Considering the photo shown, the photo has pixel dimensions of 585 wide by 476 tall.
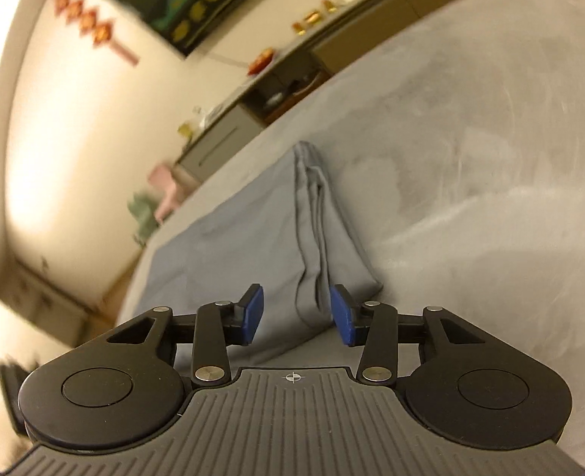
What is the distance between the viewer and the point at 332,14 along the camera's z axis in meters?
1.232

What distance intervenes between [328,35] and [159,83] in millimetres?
1211

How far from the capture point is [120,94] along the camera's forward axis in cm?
166.2

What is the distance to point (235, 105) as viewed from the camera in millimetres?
1472

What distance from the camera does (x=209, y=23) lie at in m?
1.277

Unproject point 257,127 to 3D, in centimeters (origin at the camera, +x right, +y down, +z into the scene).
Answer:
(-20.5, -64.3, 156.4)

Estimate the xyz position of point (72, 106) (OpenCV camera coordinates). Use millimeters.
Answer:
(-1889, -1098, 1674)

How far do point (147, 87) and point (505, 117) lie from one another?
2.166 meters

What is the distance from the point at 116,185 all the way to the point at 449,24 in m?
2.766

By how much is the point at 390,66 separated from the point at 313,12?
4.655 ft

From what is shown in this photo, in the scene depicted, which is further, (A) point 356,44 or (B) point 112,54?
(B) point 112,54

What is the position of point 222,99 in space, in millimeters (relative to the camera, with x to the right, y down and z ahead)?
(-484, -949, 1754)

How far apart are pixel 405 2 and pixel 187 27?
4.080ft

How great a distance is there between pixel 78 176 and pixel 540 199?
313.4 centimetres

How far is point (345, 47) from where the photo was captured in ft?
3.887

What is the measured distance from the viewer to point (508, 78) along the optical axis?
0.166m

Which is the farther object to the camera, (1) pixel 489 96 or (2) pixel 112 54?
(2) pixel 112 54

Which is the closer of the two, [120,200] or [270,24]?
[270,24]

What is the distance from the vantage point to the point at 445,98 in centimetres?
21.6

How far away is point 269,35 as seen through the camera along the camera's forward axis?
142.6 cm

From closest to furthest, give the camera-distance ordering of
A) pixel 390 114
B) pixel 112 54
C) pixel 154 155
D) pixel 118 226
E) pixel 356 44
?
pixel 390 114, pixel 356 44, pixel 112 54, pixel 154 155, pixel 118 226

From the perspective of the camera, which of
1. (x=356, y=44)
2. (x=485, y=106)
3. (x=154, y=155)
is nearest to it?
(x=485, y=106)

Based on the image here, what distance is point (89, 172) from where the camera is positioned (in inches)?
85.42
